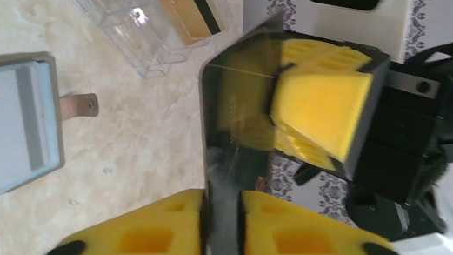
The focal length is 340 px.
A tray lid slides in from the camera's right side. Which is hidden last: the white striped card at x=9, y=122 or the gold card at x=192, y=13?
a: the gold card b: the white striped card
Answer: b
If I tell you to grab whichever is farther left in the image, which do you take, the gold card at x=192, y=13 or the white striped card at x=9, y=122?
a: the white striped card b: the gold card
Answer: a
When handing tools across in bottom-to-top image order, which of the gold card at x=192, y=13 or the white striped card at x=9, y=122 passes over last?
a: the gold card b: the white striped card
Answer: a
